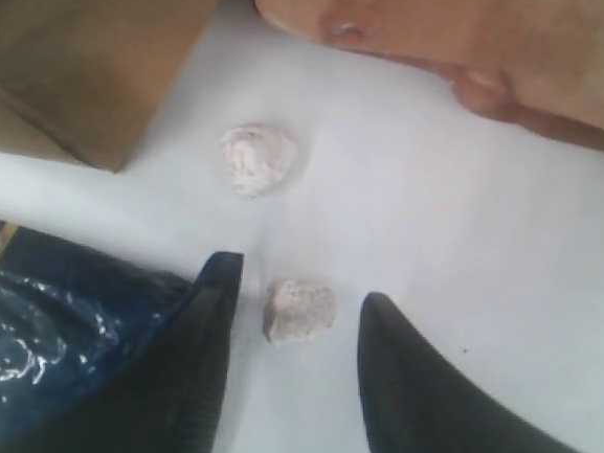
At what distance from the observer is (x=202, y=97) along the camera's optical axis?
14.6 cm

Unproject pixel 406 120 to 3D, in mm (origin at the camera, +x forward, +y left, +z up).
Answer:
(145, -29, 30)

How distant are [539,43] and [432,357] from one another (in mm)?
67

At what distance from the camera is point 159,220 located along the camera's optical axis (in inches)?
5.75

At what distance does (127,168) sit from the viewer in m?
0.15

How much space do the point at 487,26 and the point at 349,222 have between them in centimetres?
6.0

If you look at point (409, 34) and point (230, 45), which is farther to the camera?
point (230, 45)

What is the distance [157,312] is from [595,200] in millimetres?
120

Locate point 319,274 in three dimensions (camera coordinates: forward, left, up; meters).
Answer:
(0.145, -0.005, -0.013)

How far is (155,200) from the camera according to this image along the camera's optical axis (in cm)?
14.6

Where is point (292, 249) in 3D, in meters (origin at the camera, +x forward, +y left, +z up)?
(0.145, 0.003, -0.006)

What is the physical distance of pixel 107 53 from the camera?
110mm

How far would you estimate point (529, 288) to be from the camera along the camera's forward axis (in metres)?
0.14

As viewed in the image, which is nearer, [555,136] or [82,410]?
[82,410]

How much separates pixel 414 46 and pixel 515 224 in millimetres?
58

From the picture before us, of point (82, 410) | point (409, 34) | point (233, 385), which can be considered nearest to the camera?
point (82, 410)

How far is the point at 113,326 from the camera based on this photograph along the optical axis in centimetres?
12.8

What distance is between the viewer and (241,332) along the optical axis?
145mm

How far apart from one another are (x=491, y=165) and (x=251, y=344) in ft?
0.27

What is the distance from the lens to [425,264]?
0.472 ft

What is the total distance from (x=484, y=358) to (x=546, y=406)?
21mm

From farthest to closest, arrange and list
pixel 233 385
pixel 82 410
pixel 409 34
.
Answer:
1. pixel 233 385
2. pixel 409 34
3. pixel 82 410
